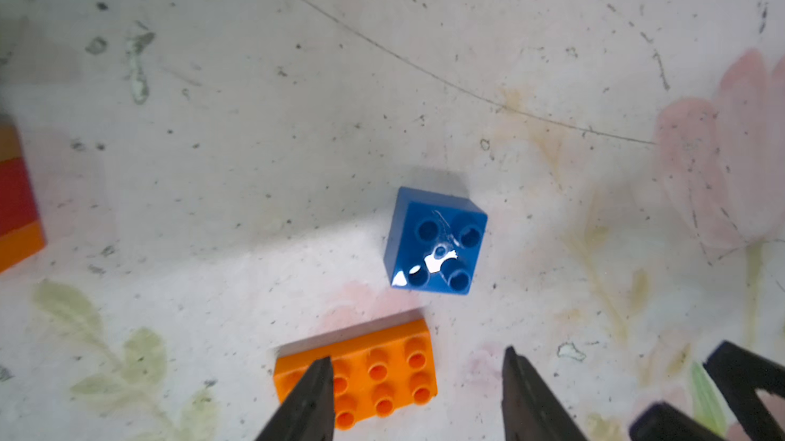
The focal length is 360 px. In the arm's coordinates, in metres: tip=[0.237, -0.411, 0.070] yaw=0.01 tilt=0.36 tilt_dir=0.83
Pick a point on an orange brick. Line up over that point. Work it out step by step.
Orange brick: at (385, 379)
Going straight down, the gripper lands at: (384, 275)
Offset right in the picture ≈ -0.002 m
Offset up in the picture ≈ -0.039 m
Picture right, in the arm's axes = (cos(yaw), sin(yaw)) = (cos(0.01), sin(0.01)) = (1.000, 0.010)
Picture up, in the arm's axes = (-sin(yaw), cos(yaw)) = (-0.010, 1.000)
Move = offset right × picture right + offset up × picture up = -0.002 × (1.000, 0.010) + (-0.039) × (-0.010, 1.000) = (-0.002, -0.039) m
New position = tip + move = (0.237, -0.411) + (-0.002, -0.039) = (0.235, -0.450) m
Distance to move = √((-0.002)² + (-0.039)²) = 0.039 m
Lined up to begin with (within 0.02 m)? 0.039 ≥ 0.02, so no
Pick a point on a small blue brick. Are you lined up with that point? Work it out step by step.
Small blue brick: at (438, 224)
Going straight down, the gripper lands at: (384, 275)
Offset right in the picture ≈ 0.015 m
Offset up in the picture ≈ 0.028 m
Picture right, in the arm's axes = (cos(yaw), sin(yaw)) = (cos(0.01), sin(0.01)) = (1.000, 0.010)
Picture up, in the arm's axes = (-sin(yaw), cos(yaw)) = (-0.010, 1.000)
Move = offset right × picture right + offset up × picture up = 0.015 × (1.000, 0.010) + 0.028 × (-0.010, 1.000) = (0.015, 0.028) m
New position = tip + move = (0.237, -0.411) + (0.015, 0.028) = (0.252, -0.383) m
Distance to move = √(0.015² + 0.028²) = 0.032 m
Lined up (within 0.02 m)? 0.032 ≥ 0.02, so no
